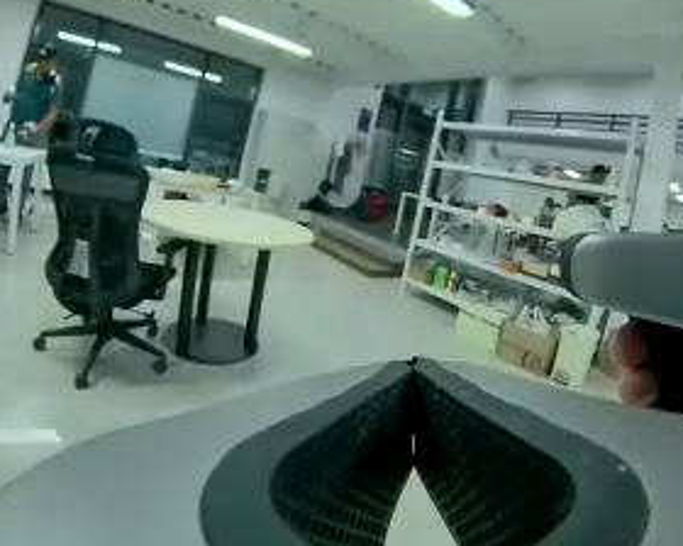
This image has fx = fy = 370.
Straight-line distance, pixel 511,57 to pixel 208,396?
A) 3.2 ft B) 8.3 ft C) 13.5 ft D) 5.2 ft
C)
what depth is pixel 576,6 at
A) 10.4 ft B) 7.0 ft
B)
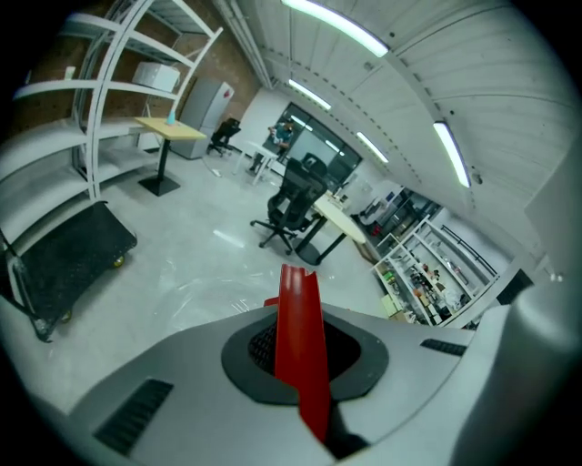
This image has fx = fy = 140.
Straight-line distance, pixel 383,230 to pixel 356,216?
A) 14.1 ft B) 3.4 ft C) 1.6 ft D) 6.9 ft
D)
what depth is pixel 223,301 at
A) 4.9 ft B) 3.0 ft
B)
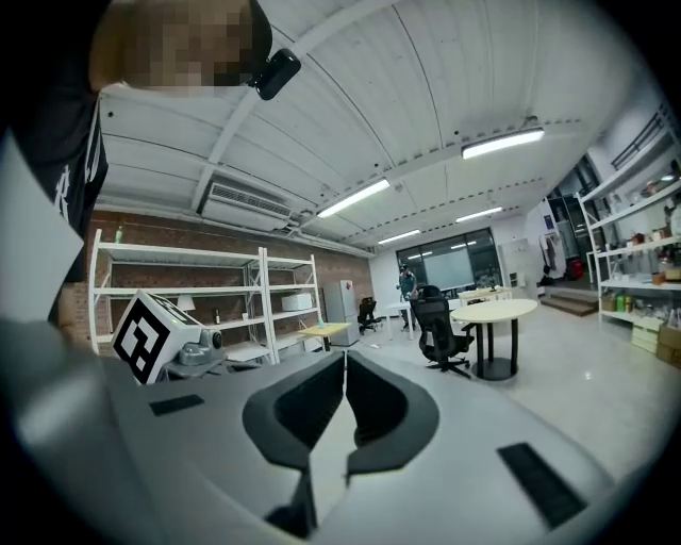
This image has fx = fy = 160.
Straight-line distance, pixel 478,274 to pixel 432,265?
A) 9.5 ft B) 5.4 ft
B)
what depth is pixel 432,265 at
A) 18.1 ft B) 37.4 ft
A)
